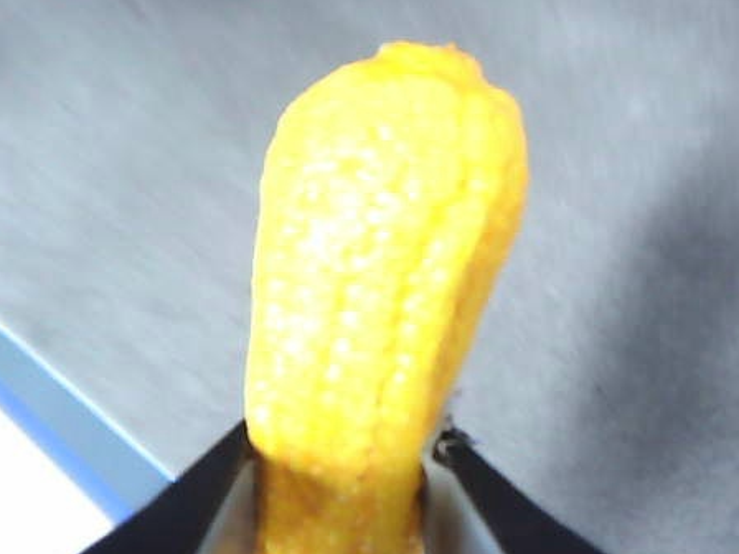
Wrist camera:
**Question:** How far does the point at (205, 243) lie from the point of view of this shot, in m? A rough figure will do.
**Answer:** About 0.32 meters from the camera.

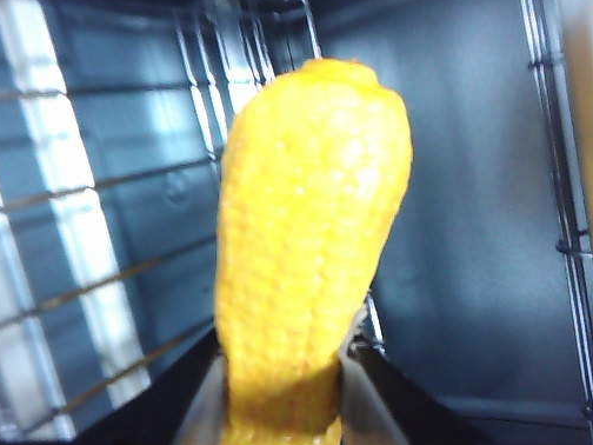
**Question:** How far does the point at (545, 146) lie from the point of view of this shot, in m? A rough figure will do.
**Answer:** About 0.26 meters from the camera.

